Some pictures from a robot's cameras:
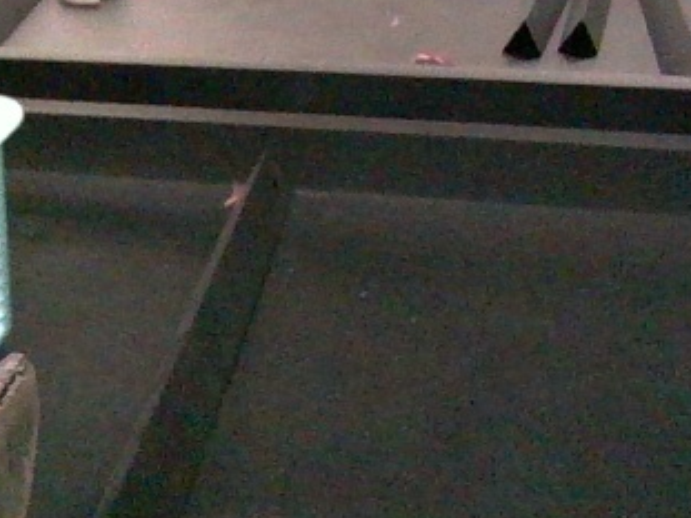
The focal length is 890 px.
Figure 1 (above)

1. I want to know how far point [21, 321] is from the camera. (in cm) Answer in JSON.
{"estimate_cm": 69.0}
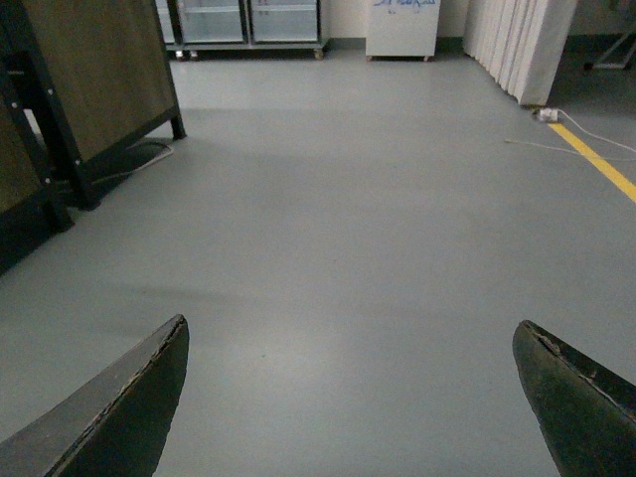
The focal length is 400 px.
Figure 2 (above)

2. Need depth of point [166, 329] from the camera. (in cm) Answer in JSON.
{"estimate_cm": 8.9}
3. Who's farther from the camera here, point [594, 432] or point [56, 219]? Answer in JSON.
{"estimate": "point [56, 219]"}
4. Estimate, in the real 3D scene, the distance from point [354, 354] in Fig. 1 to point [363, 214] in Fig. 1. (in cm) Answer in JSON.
{"estimate_cm": 18.1}
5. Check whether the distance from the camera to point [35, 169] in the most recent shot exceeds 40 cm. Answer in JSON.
{"estimate": true}
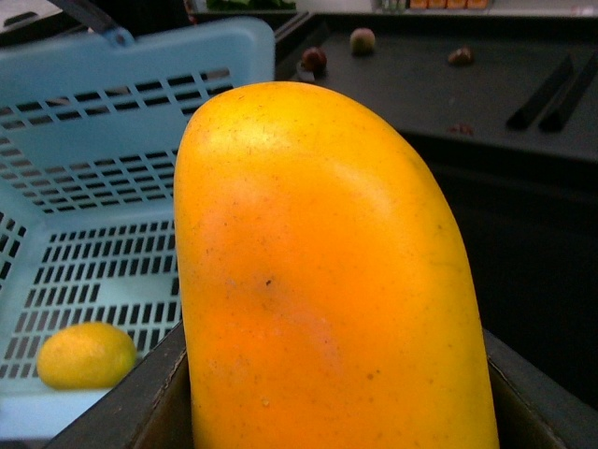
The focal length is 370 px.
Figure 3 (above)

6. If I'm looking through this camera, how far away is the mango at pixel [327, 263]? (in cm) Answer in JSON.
{"estimate_cm": 6.2}
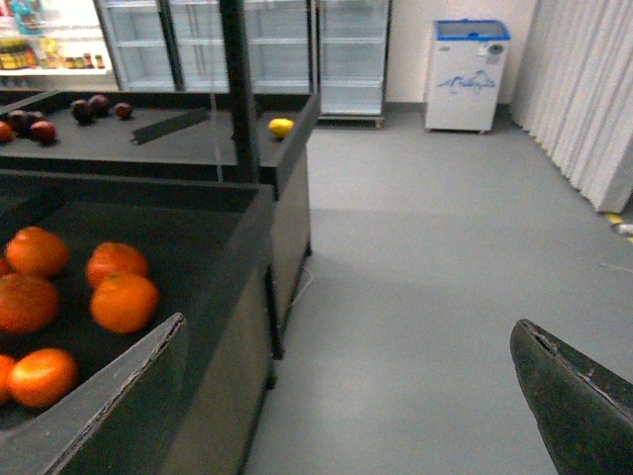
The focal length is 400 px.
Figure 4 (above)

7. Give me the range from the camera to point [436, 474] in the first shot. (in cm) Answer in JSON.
{"estimate_cm": 58.4}
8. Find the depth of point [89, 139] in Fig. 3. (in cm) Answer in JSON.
{"estimate_cm": 36.7}
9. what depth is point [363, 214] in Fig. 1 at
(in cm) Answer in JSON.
{"estimate_cm": 81.2}
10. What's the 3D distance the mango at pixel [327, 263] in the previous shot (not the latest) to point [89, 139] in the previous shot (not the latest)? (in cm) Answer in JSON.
{"estimate_cm": 38.4}
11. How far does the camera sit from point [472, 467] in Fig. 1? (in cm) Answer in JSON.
{"estimate_cm": 58.9}
